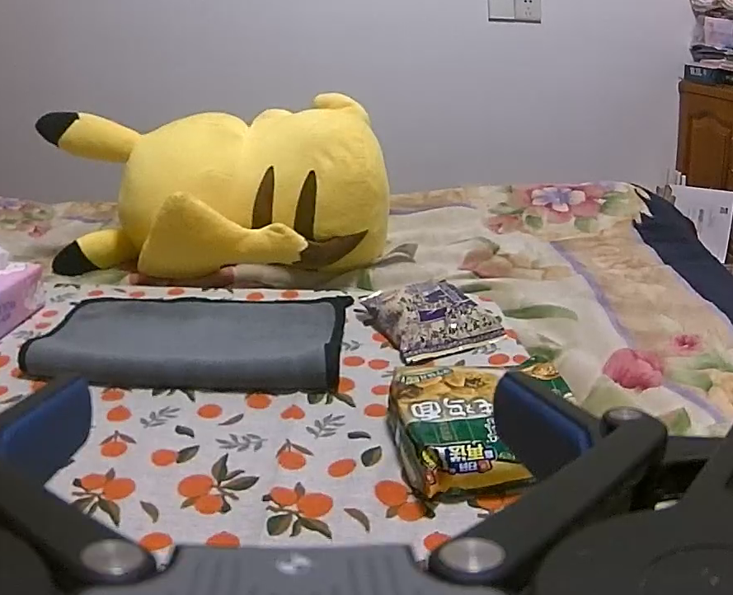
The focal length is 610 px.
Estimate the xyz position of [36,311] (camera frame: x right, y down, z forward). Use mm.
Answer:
(-392, 25, 656)

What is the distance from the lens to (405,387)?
18.14 inches

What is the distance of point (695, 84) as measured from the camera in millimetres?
1669

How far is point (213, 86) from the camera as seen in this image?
69.93 inches

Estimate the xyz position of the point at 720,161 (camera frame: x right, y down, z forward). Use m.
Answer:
(1.086, -0.378, 1.596)

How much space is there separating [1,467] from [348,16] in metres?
1.856

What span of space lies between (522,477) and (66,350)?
413mm

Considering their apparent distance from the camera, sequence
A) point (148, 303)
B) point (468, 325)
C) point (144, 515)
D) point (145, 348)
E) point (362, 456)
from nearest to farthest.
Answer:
1. point (144, 515)
2. point (362, 456)
3. point (145, 348)
4. point (468, 325)
5. point (148, 303)

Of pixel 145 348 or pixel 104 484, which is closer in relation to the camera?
pixel 104 484

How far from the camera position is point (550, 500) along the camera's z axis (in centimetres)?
7.1

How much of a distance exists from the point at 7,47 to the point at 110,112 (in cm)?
47.1

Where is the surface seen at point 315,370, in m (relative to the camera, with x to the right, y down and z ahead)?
(-0.043, 0.063, 0.521)

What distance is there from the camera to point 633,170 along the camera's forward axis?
1.895 m

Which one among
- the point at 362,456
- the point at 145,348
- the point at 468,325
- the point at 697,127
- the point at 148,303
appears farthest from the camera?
the point at 697,127

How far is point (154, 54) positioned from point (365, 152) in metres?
1.271

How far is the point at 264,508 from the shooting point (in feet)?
1.260

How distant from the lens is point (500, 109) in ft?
5.975

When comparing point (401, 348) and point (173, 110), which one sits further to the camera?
point (173, 110)

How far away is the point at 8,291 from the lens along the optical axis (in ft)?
1.933

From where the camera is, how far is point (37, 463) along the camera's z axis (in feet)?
0.324

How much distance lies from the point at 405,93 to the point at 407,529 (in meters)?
1.626

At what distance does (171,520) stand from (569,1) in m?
1.869

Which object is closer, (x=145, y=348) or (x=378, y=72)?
(x=145, y=348)
